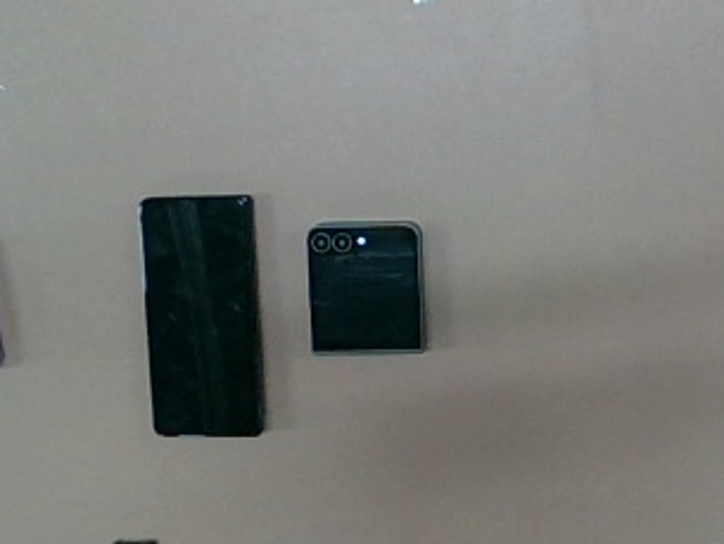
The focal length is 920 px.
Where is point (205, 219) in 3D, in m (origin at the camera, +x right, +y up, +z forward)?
(-0.097, 0.034, 0.600)

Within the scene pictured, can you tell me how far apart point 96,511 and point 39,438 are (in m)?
0.063

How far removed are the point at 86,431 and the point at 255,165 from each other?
0.215m

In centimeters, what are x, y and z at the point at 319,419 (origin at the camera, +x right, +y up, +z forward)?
(-2.6, -9.6, 62.3)

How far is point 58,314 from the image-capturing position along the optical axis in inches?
25.15

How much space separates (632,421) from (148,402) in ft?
1.048

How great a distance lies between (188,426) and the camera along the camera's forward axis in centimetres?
62.9

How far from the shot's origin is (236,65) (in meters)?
0.587

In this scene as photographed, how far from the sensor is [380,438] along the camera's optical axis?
0.618m

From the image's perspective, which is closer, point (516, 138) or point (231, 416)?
point (516, 138)

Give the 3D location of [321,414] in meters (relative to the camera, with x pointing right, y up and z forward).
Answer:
(-0.025, -0.093, 0.622)

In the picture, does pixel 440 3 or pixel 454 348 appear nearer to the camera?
pixel 440 3

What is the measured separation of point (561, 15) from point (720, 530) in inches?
13.85

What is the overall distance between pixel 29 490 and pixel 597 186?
0.431 metres

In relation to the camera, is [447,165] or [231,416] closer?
[447,165]

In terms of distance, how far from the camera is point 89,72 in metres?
0.604

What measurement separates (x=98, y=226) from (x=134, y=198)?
1.21 inches

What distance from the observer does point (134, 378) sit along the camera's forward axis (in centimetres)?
63.8

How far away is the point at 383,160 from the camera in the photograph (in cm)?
58.3

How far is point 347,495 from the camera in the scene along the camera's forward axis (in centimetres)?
62.9

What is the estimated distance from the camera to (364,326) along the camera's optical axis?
23.67 inches
